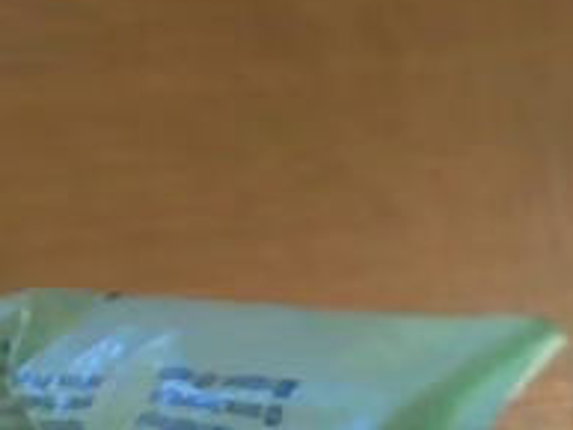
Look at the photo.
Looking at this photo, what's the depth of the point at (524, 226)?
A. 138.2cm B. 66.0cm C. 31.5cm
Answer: C. 31.5cm
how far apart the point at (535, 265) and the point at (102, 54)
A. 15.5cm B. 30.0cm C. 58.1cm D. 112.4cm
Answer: A. 15.5cm
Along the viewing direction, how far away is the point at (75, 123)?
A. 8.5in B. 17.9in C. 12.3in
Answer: C. 12.3in
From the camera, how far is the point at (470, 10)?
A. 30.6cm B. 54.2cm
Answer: A. 30.6cm
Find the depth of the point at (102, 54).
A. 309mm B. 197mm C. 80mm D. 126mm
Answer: A. 309mm
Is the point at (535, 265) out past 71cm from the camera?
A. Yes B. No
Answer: B. No
